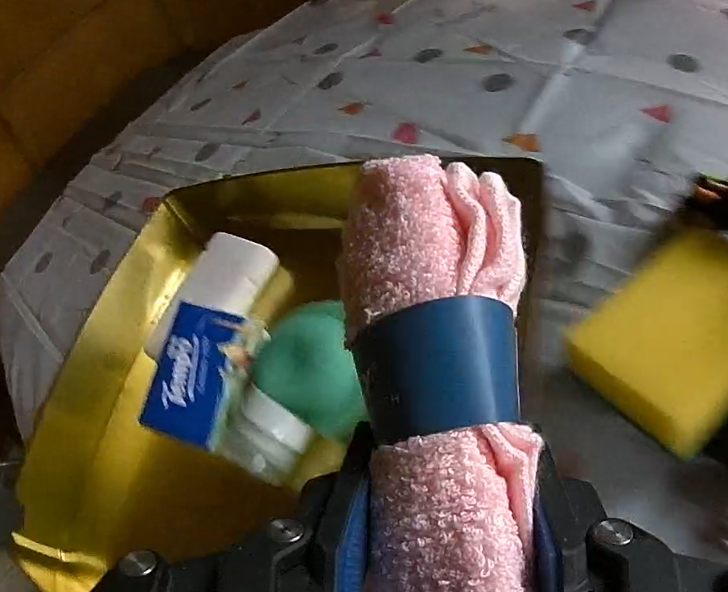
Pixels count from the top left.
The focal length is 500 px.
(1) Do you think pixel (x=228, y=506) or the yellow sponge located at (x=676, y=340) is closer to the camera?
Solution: the yellow sponge located at (x=676, y=340)
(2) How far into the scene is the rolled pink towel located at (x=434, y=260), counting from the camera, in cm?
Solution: 10.4cm
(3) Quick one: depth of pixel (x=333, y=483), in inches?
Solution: 3.8in
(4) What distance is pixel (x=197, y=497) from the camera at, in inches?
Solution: 9.7in
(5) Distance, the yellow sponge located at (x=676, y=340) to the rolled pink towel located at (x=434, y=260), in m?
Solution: 0.127m
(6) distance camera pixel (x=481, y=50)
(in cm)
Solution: 41.1cm
